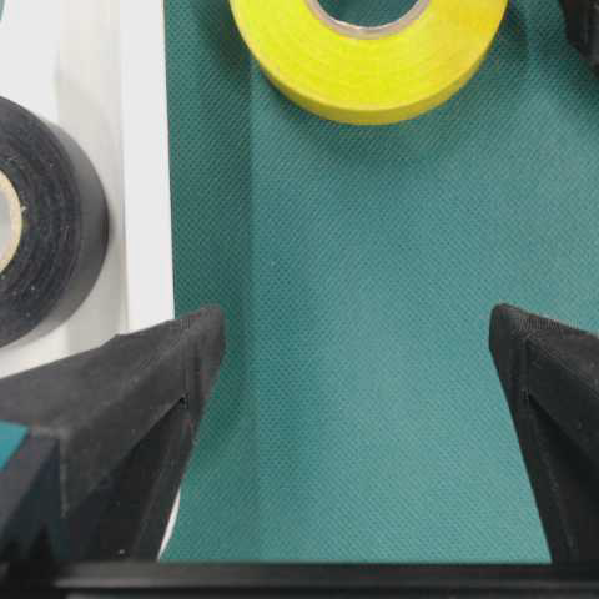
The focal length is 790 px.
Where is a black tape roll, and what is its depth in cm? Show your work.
Position in the image: (49, 275)
Opposite edges: (24, 109), (24, 335)
Size in the image = 335 − 109 = 226 px
Actual size ≈ 5.8 cm
Distance = focal length × actual size ÷ size in the image = 790 × 5.8 ÷ 226 = 20.3 cm
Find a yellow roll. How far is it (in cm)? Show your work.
Position in the image: (360, 75)
Opposite edges: (260, 62), (482, 62)
Size in the image = 482 − 260 = 222 px
Actual size ≈ 5.8 cm
Distance = focal length × actual size ÷ size in the image = 790 × 5.8 ÷ 222 = 20.6 cm
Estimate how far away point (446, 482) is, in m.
0.221
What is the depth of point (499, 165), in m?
0.221
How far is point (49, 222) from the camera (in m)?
0.201
